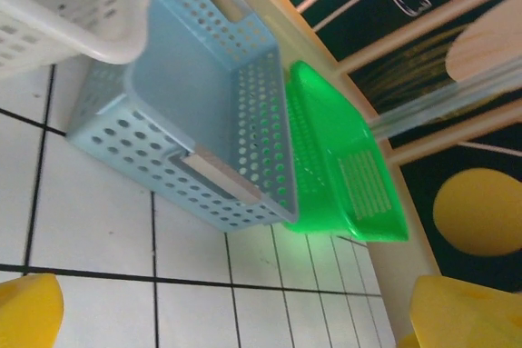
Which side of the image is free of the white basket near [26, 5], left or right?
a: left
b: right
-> b
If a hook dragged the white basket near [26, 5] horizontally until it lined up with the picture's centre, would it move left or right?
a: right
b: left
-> a
